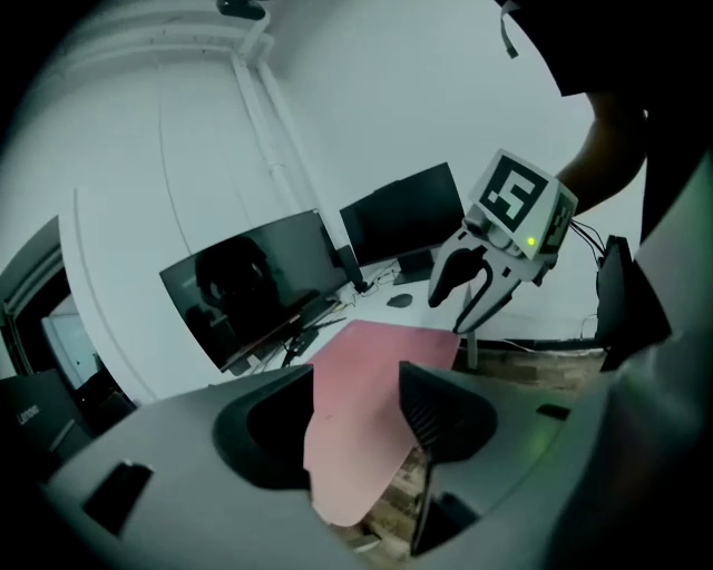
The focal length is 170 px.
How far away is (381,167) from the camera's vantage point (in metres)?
0.86

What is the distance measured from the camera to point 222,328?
16.95 inches

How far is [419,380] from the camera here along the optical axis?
72 mm

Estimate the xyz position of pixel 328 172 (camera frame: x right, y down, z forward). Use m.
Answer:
(-0.211, -0.809, 1.052)

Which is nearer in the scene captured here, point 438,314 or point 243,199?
point 438,314

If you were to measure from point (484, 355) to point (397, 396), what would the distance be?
108.9cm

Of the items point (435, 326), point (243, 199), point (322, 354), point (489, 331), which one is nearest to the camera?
point (435, 326)

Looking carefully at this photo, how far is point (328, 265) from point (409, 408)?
675 millimetres

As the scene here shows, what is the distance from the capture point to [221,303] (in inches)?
17.09

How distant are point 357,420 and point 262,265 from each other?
1.742ft

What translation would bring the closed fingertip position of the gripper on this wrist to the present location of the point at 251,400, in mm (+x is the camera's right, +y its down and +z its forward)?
(-45, -14, -65)

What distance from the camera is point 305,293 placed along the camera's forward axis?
0.64 meters

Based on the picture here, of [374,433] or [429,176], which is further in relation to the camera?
[429,176]

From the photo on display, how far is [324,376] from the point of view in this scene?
41.7cm

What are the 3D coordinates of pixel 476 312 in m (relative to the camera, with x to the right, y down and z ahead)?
(0.129, 0.029, 0.160)

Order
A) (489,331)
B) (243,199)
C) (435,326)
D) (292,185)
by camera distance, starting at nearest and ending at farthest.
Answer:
(435,326) < (243,199) < (292,185) < (489,331)

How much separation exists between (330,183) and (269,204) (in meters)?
0.50

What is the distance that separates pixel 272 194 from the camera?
2.530 ft

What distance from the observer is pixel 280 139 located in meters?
0.78

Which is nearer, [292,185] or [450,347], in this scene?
[450,347]

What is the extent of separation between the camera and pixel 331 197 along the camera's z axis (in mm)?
1057

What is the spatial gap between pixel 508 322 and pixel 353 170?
1387mm

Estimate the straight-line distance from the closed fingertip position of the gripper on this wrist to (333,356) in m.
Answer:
0.42

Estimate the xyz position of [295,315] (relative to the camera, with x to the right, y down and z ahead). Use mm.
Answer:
(-234, 114, 607)

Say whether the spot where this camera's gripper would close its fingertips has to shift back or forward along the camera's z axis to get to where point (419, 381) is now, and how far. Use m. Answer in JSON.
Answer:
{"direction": "back", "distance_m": 0.038}

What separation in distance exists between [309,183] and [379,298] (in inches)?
30.95

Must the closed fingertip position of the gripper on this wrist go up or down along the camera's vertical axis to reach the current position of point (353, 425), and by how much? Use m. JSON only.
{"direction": "down", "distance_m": 0.212}
